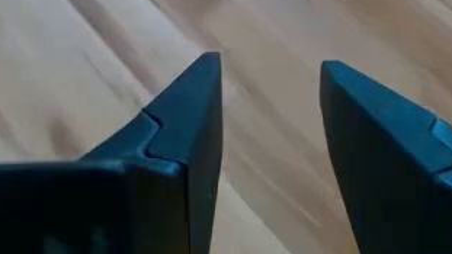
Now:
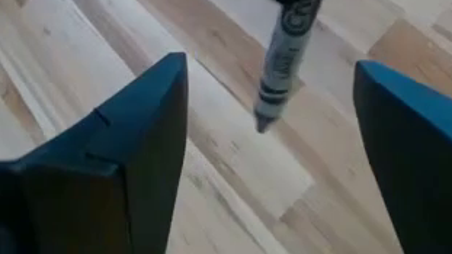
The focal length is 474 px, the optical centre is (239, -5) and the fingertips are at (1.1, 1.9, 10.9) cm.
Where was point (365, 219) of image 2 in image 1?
[281, 126]
